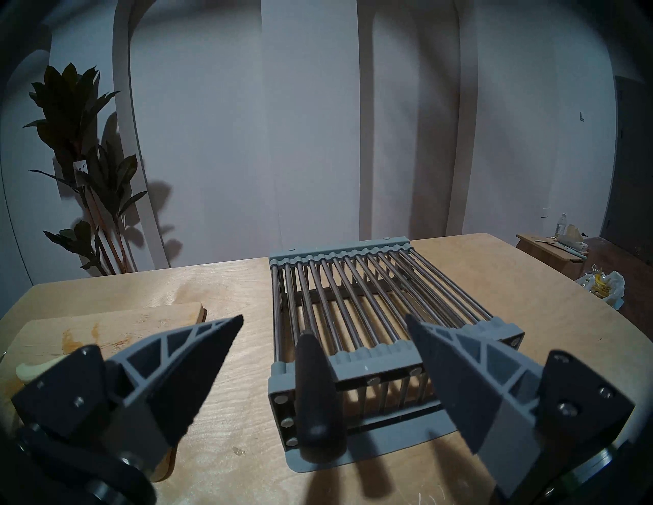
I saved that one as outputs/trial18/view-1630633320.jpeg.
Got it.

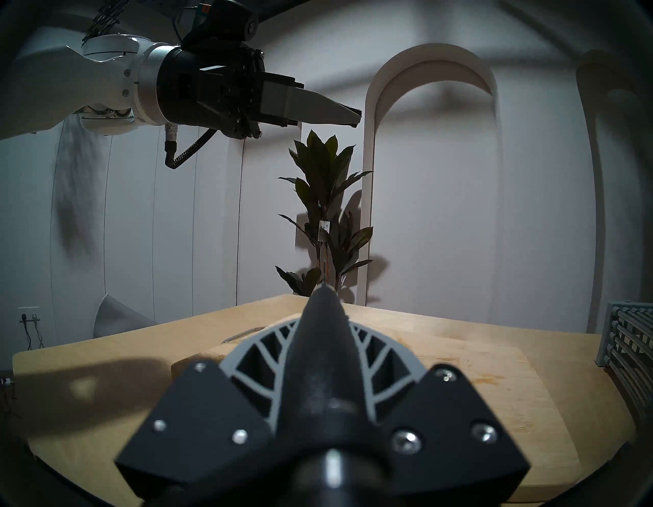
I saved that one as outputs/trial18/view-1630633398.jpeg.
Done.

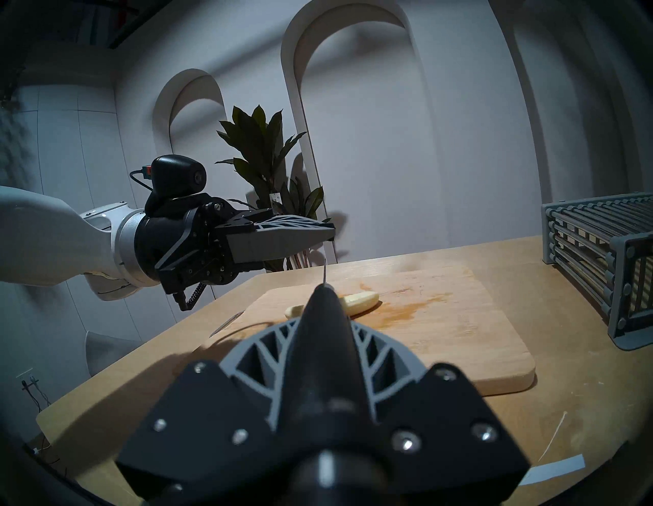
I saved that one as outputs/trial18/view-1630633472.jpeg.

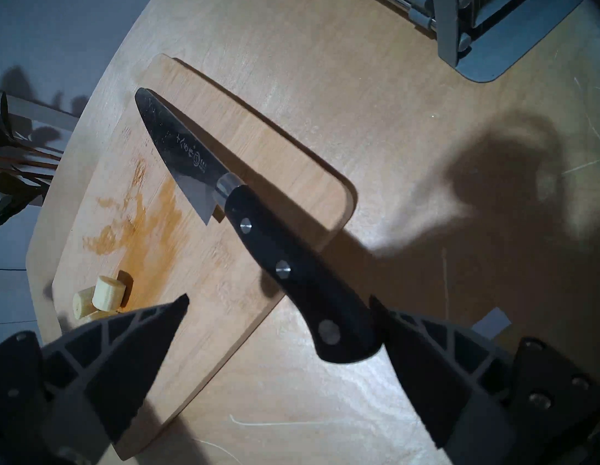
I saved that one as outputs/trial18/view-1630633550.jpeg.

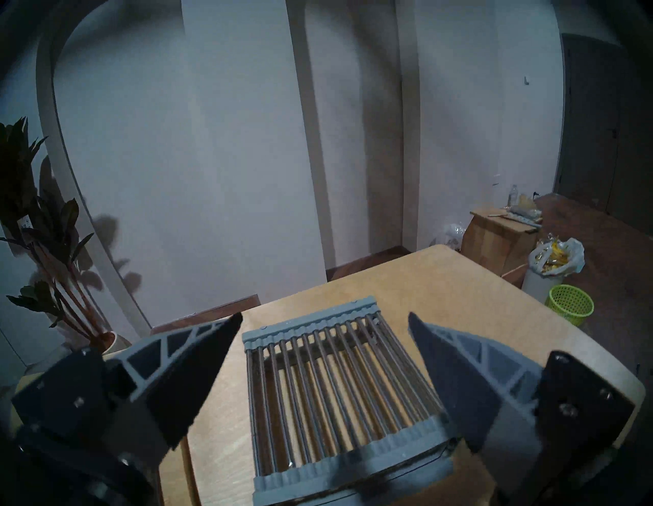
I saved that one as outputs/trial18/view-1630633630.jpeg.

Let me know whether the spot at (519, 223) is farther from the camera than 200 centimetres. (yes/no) no
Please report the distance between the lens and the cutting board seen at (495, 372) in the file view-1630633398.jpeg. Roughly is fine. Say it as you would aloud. twenty-four centimetres
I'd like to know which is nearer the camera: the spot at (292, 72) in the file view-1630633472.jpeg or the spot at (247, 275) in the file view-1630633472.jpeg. the spot at (292, 72) in the file view-1630633472.jpeg
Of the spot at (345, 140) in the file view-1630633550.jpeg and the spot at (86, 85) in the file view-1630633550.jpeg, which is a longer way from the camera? the spot at (86, 85) in the file view-1630633550.jpeg
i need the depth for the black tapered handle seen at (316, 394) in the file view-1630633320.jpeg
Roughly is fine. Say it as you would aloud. eleven centimetres
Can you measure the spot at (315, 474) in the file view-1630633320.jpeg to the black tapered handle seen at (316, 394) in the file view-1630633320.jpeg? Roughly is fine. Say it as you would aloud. thirteen centimetres
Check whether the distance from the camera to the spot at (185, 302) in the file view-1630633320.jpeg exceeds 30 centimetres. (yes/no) yes
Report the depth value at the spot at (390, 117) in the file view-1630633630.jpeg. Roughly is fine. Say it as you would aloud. one hundred sixty-five centimetres
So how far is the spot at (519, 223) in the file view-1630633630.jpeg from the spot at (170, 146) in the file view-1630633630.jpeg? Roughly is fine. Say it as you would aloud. two hundred thirteen centimetres
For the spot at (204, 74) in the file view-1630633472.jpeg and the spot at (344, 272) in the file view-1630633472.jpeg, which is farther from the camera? the spot at (204, 74) in the file view-1630633472.jpeg
